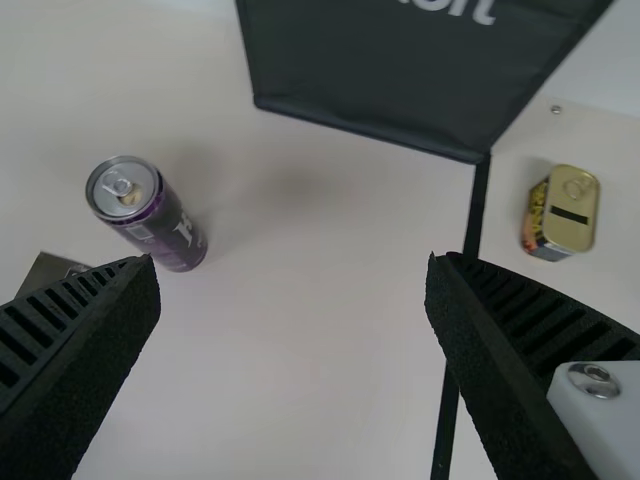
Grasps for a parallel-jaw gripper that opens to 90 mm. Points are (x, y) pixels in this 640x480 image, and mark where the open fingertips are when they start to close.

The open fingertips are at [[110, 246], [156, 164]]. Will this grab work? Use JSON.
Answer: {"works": true}

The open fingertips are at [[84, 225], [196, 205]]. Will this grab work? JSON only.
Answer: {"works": true}

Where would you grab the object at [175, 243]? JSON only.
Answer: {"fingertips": [[98, 236], [177, 175]]}

